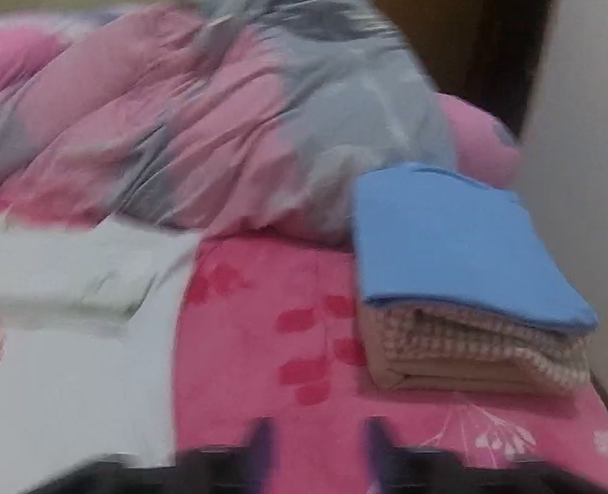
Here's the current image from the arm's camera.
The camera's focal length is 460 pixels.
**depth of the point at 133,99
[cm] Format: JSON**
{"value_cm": 79}

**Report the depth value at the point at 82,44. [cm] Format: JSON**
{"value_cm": 77}

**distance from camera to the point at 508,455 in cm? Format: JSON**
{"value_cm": 35}

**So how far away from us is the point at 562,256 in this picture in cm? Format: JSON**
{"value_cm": 150}

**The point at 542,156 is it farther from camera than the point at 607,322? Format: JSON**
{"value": true}

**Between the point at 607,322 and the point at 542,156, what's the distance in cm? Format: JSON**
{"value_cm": 78}

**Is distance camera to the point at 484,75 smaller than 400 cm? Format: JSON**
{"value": true}

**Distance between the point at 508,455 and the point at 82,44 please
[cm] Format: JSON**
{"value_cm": 94}

